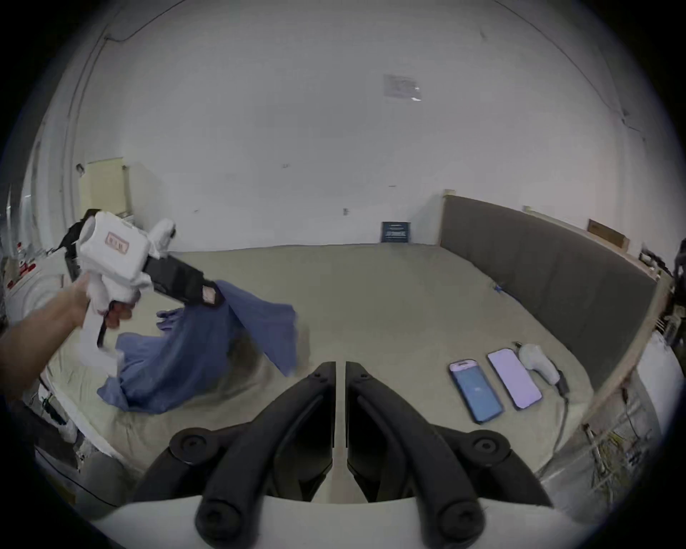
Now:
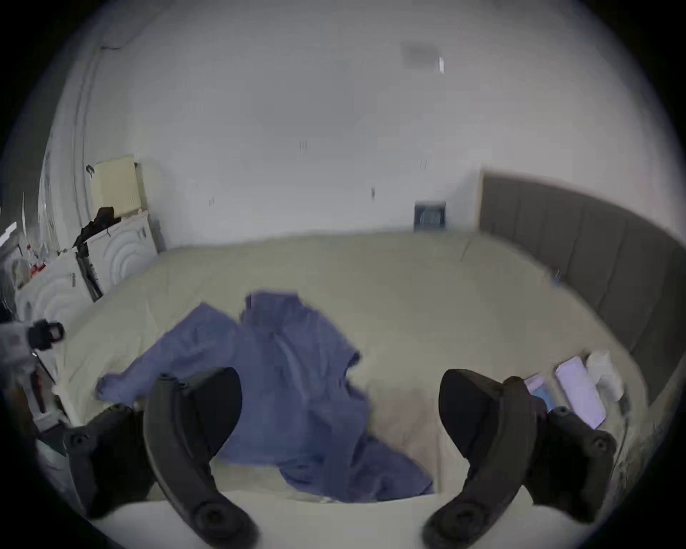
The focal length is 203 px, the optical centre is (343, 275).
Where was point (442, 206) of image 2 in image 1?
[407, 225]
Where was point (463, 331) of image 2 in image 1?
[411, 330]
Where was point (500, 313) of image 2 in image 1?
[444, 317]
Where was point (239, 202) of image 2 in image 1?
[222, 214]
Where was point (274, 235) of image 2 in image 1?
[253, 247]
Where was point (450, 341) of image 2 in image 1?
[400, 336]
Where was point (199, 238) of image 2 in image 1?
[182, 245]
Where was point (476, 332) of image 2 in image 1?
[421, 331]
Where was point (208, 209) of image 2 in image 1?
[192, 218]
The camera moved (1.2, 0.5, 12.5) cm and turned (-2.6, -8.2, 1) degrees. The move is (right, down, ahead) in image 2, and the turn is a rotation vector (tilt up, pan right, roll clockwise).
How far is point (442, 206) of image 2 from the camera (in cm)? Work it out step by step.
Same point in image 1: (407, 225)
Lens distortion: too large to triangulate
Depth ≈ 98.1 cm
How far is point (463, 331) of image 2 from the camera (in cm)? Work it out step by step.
Same point in image 1: (411, 330)
Lens distortion: too large to triangulate
Depth ≈ 34.3 cm
